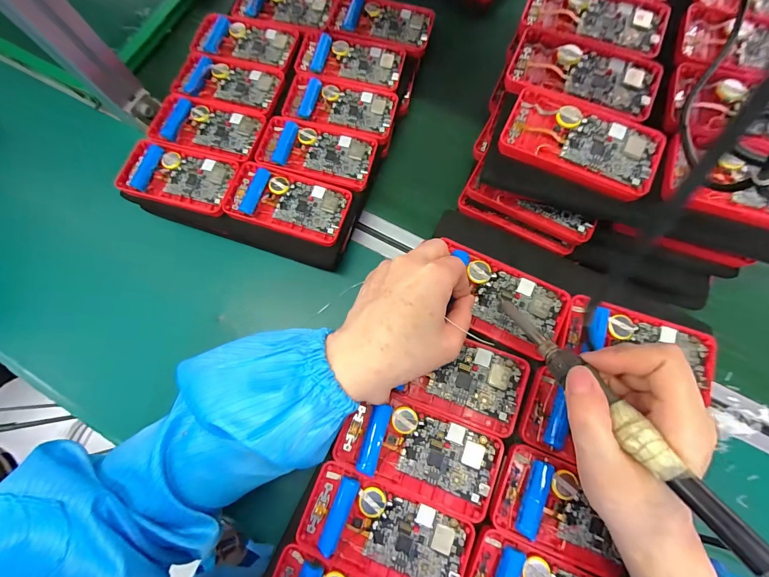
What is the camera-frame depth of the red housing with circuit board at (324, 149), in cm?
36.0
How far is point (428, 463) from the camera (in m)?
0.252
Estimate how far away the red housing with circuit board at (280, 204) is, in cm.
34.4
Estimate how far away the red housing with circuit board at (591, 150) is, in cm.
27.6
